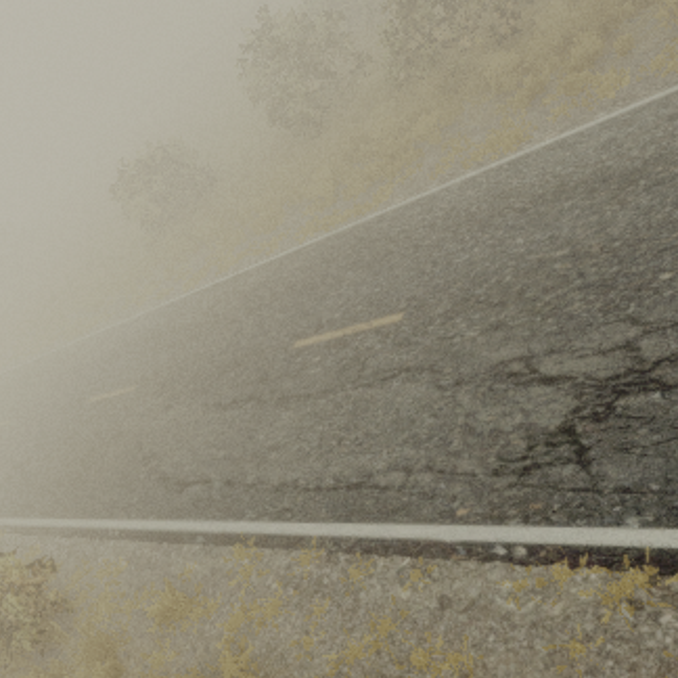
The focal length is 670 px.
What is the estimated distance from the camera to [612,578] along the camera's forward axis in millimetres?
5986

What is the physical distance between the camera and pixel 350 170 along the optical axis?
1704 centimetres

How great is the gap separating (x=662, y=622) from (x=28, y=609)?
8861mm

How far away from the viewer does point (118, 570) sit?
33.8ft

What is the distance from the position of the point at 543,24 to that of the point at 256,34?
8.51 m

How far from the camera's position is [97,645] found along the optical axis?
342 inches

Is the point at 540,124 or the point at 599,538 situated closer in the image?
the point at 599,538

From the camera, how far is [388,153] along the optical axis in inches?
615

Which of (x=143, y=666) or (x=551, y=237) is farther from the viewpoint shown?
(x=551, y=237)

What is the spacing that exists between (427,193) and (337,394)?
4.99 metres

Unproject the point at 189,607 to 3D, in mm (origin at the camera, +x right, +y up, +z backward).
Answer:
(-2047, -3687, -8619)

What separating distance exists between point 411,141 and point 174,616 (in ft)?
37.4

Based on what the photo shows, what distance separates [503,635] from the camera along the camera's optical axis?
6.13 metres

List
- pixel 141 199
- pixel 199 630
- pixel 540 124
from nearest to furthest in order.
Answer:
pixel 199 630 < pixel 540 124 < pixel 141 199

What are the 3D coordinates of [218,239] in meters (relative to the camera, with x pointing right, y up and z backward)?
(-3.69, 2.91, -20.11)

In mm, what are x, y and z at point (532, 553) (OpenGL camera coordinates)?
(1751, -2024, -6487)

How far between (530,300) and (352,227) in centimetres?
594

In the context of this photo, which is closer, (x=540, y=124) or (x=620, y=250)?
(x=620, y=250)

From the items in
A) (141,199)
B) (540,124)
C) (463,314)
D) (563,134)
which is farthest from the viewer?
(141,199)

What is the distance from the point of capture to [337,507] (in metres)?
8.30

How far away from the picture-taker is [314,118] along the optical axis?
21354 millimetres

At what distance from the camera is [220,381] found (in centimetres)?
1253

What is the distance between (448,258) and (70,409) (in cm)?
1098
